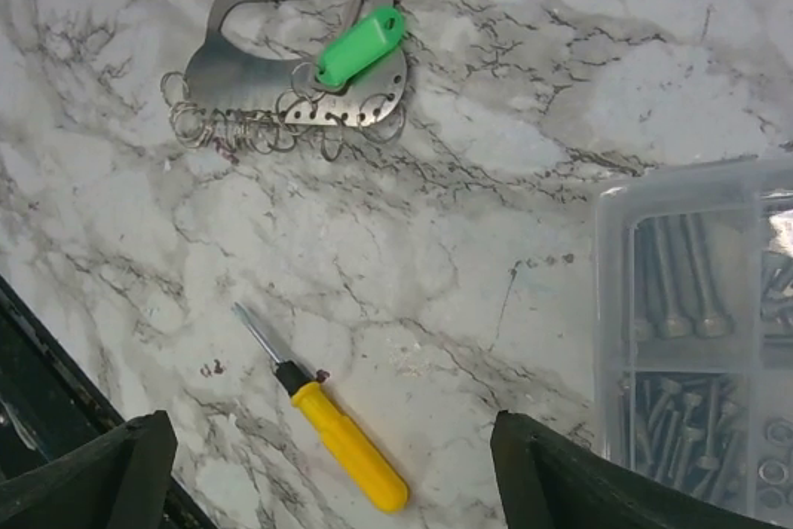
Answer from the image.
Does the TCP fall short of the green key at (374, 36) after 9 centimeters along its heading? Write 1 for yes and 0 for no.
1
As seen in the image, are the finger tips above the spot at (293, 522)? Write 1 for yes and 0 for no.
1
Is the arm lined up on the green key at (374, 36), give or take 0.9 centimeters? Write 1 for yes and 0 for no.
0
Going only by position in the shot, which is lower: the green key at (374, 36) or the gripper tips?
the gripper tips
